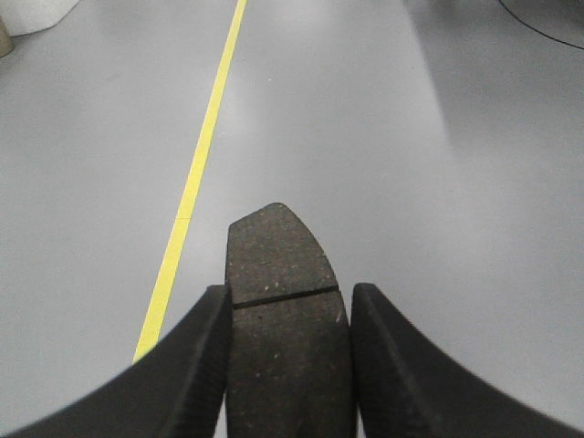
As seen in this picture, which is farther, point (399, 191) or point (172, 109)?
point (172, 109)

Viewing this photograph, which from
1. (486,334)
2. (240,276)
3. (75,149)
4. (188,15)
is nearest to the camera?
(240,276)

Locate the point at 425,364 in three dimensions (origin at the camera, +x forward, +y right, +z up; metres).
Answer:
(0.085, 0.025, -0.030)

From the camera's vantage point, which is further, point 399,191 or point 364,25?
point 364,25

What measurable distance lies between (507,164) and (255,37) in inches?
60.09

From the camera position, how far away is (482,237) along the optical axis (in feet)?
4.520

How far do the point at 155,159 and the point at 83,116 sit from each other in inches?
21.59

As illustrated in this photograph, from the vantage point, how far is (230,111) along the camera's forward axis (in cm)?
199.5

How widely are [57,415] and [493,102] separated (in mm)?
2042

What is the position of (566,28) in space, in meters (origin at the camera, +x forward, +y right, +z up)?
(2.229, 1.356, 0.864)

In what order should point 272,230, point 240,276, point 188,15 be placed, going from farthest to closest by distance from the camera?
1. point 188,15
2. point 272,230
3. point 240,276

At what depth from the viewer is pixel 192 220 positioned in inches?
60.63

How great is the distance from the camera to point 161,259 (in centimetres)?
143.0

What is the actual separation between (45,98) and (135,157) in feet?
2.585

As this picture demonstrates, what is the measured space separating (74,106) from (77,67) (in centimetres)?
40.1

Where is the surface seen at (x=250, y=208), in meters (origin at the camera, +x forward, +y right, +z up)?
(1.540, -0.138, -0.016)

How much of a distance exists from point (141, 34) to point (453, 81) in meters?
1.782

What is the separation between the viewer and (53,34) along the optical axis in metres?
2.800

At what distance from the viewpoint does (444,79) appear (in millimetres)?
2013

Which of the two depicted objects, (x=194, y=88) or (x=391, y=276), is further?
(x=194, y=88)

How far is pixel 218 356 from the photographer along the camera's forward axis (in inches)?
4.00

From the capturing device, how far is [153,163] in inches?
70.13

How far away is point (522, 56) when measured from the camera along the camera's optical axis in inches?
82.39
